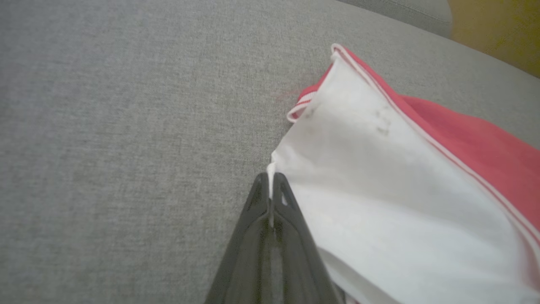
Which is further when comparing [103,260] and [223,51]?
[223,51]

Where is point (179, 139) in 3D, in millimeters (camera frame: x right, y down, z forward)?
(-44, -11, 100)

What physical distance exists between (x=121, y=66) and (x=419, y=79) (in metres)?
0.219

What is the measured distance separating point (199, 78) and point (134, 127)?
0.044 meters

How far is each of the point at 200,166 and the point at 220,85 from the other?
0.051m

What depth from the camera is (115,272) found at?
0.244ft

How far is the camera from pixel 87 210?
3.13 inches

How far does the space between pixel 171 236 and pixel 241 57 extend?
0.111 m

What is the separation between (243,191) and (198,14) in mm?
131

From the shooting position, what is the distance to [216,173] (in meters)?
0.097

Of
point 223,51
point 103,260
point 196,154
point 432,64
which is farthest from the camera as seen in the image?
point 432,64

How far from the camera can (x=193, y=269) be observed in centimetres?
8.1

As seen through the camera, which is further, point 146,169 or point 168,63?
point 168,63

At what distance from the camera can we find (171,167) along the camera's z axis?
94 mm

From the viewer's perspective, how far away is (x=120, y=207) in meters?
0.083

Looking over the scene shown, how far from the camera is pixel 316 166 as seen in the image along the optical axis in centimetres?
10.4

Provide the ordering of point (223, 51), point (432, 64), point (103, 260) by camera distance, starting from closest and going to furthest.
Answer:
1. point (103, 260)
2. point (223, 51)
3. point (432, 64)

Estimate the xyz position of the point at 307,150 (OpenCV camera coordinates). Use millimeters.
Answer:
(19, -5, 106)

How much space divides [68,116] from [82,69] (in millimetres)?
30

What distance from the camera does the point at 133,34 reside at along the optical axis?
0.120 m

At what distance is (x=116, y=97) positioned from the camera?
0.330 feet

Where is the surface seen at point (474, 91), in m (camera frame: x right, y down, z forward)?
(0.200, -0.068, 0.192)

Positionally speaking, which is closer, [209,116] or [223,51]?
[209,116]
